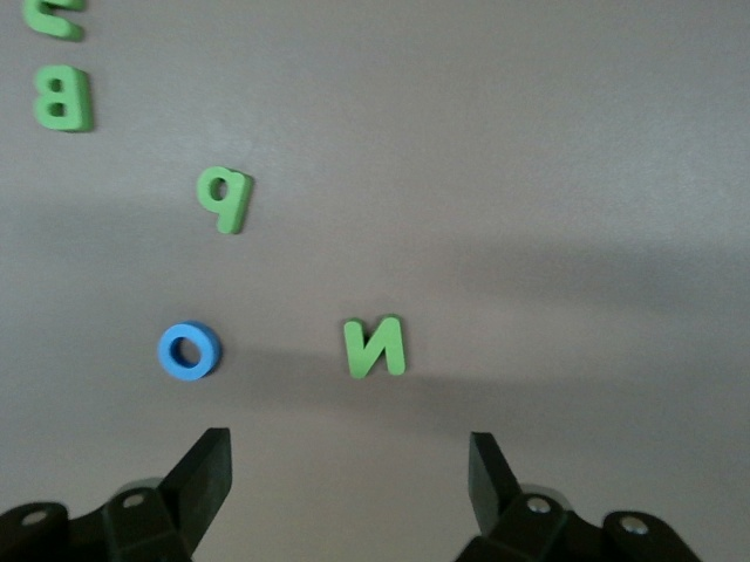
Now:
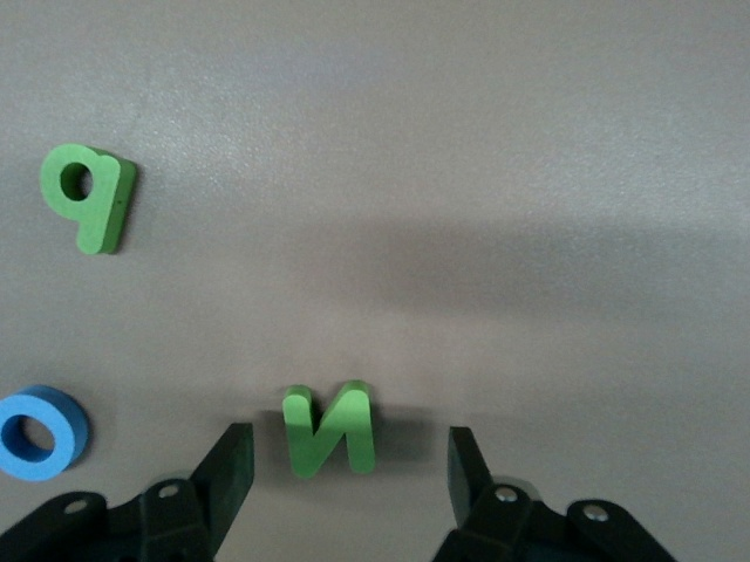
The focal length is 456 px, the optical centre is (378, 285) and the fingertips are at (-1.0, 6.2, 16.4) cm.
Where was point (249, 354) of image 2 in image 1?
[321, 298]
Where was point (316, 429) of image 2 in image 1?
[365, 346]
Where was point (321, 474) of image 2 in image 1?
[369, 375]
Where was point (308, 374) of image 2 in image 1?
[360, 310]
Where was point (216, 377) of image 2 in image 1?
[301, 313]
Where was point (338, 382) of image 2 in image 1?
[380, 315]
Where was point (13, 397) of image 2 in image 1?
[178, 325]
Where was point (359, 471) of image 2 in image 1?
[394, 373]
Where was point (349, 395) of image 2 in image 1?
[387, 321]
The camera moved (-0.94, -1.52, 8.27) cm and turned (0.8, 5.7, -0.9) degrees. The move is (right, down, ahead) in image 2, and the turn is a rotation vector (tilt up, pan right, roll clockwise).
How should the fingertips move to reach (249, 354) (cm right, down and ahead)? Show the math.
In image 1: (321, 298)
Lens distortion: small
With the camera's turn undone = (321, 298) rotated by (-0.8, -5.7, 0.9) degrees = (274, 303)
Disparity in y = 303 - 354 = -51 px
Pixels from centre = 303 - 285 = 18 px
Depth = (focal length · move down - pixels from centre · move ahead) / disparity = (456 · (-1.52) - 18 · 8.27) / (-51) = (-693.12 - 148.86) / (-51) = -841.98 / (-51) = 16.5 cm
Right of the camera = (x - centre x) · depth / focal length = (249 - 378) · 16.5 / 456 = -4.7 cm
Down from the camera = (y - centre y) · depth / focal length = (354 - 285) · 16.5 / 456 = 2.5 cm
From the fingertips = (right, down, depth) - fingertips = (-4.7, 2.5, 16.5) - (-1.0, 6.2, 16.4) = (-3.7, -3.7, 0.1) cm
Is that point where the fingertips would close? no
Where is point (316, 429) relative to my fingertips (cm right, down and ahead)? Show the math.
In image 1: (365, 346)
Lens distortion: small
With the camera's turn undone = (365, 346) rotated by (-0.8, -5.7, 0.9) degrees = (318, 352)
Disparity in y = 352 - 429 = -77 px
Pixels from centre = 352 - 285 = 67 px
Depth = (focal length · move down - pixels from centre · move ahead) / disparity = (456 · (-1.52) - 67 · 8.27) / (-77) = (-693.12 - 554.09) / (-77) = -1247.21 / (-77) = 16.2 cm
Right of the camera = (x - centre x) · depth / focal length = (316 - 378) · 16.2 / 456 = -2.2 cm
Down from the camera = (y - centre y) · depth / focal length = (429 - 285) · 16.2 / 456 = 5.1 cm
From the fingertips = (right, down, depth) - fingertips = (-2.2, 5.1, 16.2) - (-1.0, 6.2, 16.4) = (-1.2, -1.1, -0.2) cm
Is that point where the fingertips would close? maybe
